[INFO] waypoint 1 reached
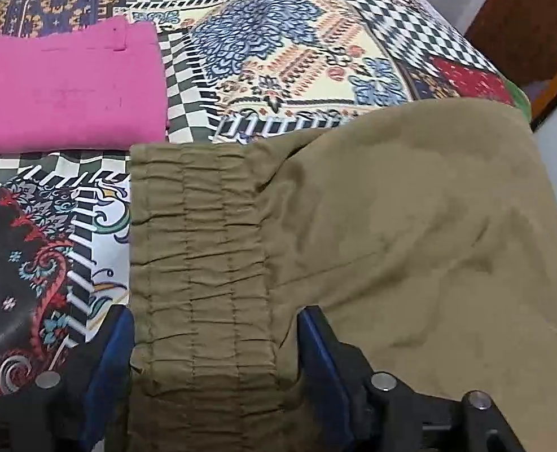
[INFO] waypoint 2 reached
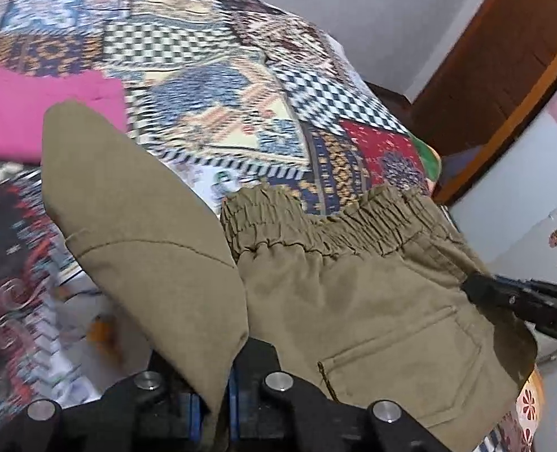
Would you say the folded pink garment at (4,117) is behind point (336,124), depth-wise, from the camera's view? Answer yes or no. no
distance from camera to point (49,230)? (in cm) I'd say 20.1 centimeters.
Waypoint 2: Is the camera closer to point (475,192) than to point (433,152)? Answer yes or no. no
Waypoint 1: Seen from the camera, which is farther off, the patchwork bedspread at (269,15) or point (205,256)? the patchwork bedspread at (269,15)
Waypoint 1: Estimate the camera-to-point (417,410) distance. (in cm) Maybe 6.8 centimeters.
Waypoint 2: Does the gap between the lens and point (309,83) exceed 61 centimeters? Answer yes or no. no
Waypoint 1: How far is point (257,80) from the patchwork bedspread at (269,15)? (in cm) The distance is about 7.9 centimeters.
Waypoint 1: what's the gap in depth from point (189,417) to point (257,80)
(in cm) by 11.3 centimeters
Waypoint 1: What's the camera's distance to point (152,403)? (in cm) Depth: 9.4 centimeters.
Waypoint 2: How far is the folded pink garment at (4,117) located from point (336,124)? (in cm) Roughly 39.7 centimeters.
